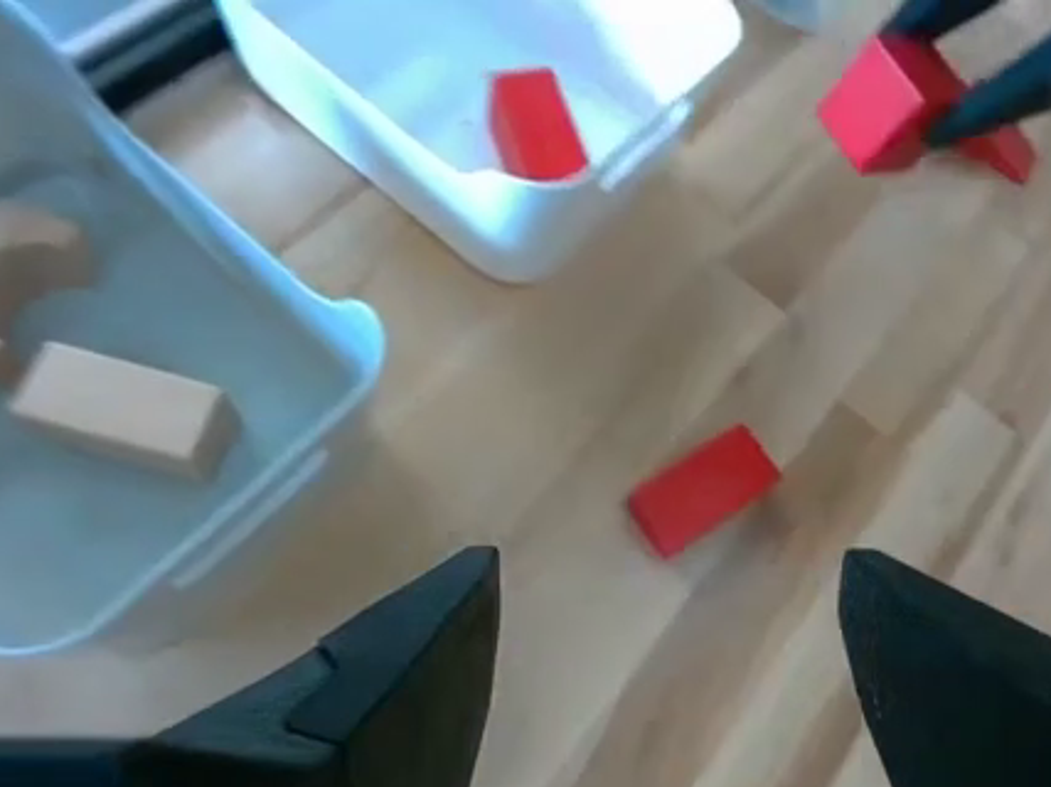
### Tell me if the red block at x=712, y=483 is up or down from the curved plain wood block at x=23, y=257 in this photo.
down

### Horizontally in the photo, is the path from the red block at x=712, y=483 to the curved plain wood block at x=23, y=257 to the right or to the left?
left

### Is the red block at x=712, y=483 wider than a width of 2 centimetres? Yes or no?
yes

